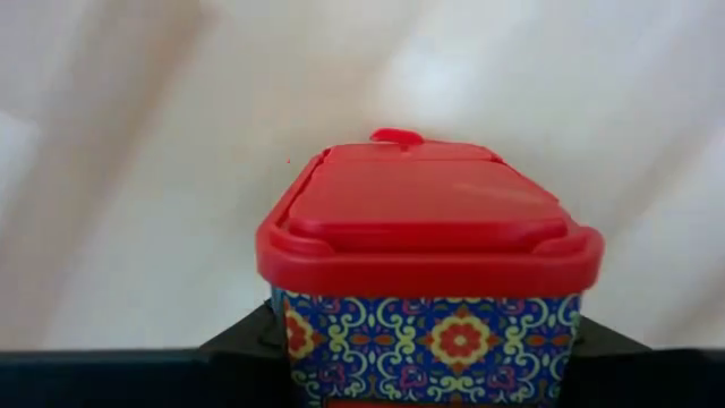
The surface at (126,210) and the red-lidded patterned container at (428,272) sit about 10 cm from each other.
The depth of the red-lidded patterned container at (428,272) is 5 cm.
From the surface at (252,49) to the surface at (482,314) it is 9 cm.
